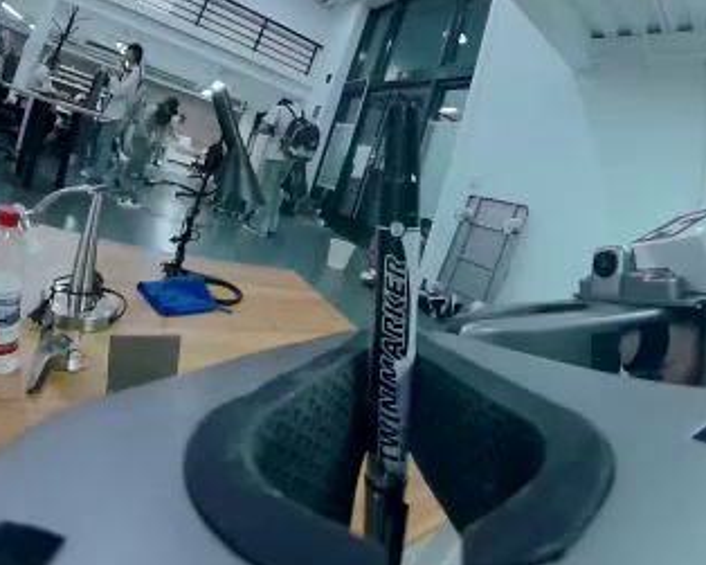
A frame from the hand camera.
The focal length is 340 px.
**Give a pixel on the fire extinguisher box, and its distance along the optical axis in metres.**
Not visible

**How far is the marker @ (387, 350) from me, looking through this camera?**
0.10 m

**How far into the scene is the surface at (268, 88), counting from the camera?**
5.54 m

